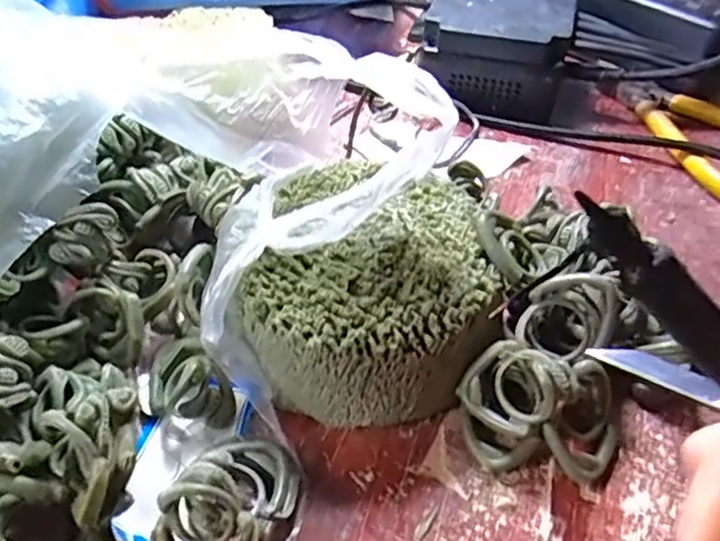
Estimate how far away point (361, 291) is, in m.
0.226
